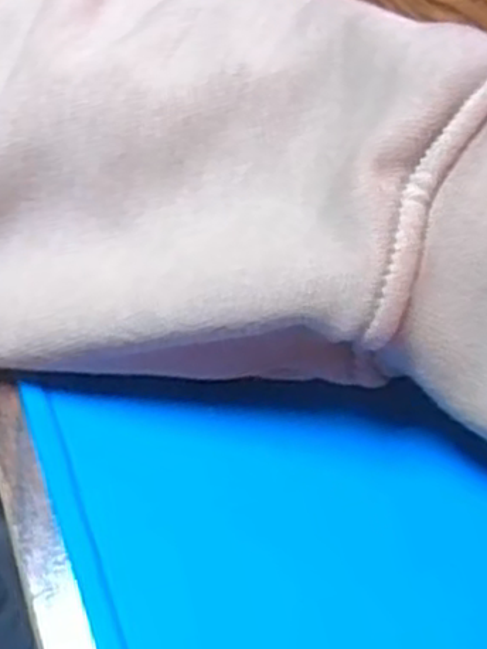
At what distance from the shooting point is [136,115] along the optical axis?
0.206m

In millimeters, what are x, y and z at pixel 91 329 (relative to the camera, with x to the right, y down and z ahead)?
(-32, 0, 204)

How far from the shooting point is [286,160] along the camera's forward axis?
20.3 cm

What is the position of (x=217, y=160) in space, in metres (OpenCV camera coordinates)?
(-0.006, -0.036, 0.207)

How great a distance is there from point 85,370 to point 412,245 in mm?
86

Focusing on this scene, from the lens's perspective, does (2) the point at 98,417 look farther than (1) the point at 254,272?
Yes

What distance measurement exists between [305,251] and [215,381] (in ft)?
0.176

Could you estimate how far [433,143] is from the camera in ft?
0.604

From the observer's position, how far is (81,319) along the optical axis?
0.205m

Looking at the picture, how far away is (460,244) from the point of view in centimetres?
18.3

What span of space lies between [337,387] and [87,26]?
10.4 cm

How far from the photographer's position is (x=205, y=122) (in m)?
0.205

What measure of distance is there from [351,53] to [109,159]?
0.058 metres

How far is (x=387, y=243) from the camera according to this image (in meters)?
0.176

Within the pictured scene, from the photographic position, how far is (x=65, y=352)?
21.2cm

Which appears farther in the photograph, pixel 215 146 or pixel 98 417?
pixel 98 417

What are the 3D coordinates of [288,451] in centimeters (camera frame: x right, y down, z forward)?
(1.0, 2.8, 22.3)

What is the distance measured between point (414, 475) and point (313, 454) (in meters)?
0.023

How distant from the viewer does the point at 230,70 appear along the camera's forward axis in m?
0.206

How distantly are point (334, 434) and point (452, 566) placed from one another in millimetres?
38
